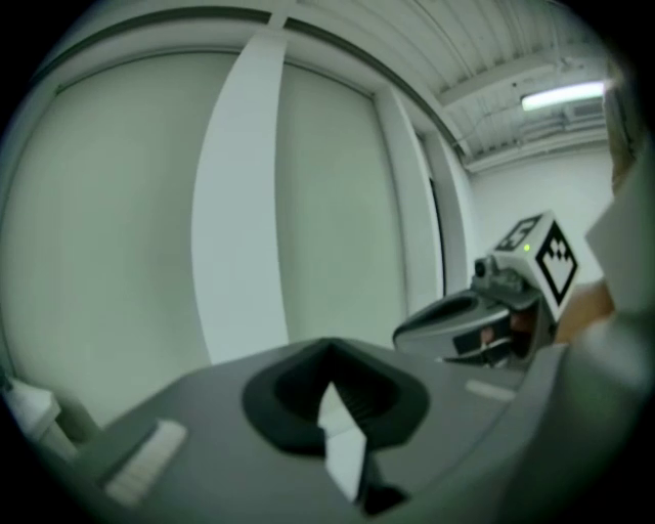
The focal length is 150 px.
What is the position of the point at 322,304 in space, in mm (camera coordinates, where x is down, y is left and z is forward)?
(170, 21, 609)

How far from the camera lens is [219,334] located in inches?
11.46

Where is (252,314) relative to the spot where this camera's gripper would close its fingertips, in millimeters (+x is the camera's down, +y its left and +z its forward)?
(71, 189, 226)

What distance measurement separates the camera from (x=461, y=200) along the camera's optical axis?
1230 mm

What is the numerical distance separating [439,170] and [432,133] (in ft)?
1.548

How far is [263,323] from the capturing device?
0.347 m

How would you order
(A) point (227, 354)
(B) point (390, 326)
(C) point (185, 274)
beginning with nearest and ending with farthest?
(A) point (227, 354)
(C) point (185, 274)
(B) point (390, 326)

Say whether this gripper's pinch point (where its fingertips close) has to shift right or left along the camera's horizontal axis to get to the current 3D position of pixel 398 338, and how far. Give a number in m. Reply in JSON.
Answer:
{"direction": "right", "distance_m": 0.058}

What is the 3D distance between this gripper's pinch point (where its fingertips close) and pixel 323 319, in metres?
0.531

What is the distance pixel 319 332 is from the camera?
1.953 ft

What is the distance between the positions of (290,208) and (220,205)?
0.929 ft

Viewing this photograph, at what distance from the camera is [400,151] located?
0.827 m

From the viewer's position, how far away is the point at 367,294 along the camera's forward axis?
734 mm

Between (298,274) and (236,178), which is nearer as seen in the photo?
(236,178)

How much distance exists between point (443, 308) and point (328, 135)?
0.878 m

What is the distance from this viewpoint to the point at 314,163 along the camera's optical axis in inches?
24.26

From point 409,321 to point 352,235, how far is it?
0.590 meters

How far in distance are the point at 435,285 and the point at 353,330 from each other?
1.736 feet

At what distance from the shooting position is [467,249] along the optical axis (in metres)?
1.188

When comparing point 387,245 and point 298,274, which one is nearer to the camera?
point 298,274

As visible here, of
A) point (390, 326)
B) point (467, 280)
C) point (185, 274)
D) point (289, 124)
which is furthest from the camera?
point (467, 280)

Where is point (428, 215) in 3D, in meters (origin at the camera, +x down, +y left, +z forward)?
(-0.268, -0.568, 0.765)

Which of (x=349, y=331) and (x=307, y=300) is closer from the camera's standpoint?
(x=307, y=300)

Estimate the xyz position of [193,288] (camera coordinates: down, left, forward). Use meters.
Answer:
(0.076, 0.398, 0.370)

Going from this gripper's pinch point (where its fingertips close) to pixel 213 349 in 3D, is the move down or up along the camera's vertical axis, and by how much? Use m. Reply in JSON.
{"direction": "down", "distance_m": 0.147}

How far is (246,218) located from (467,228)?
189.3cm

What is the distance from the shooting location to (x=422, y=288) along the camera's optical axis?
0.831 meters
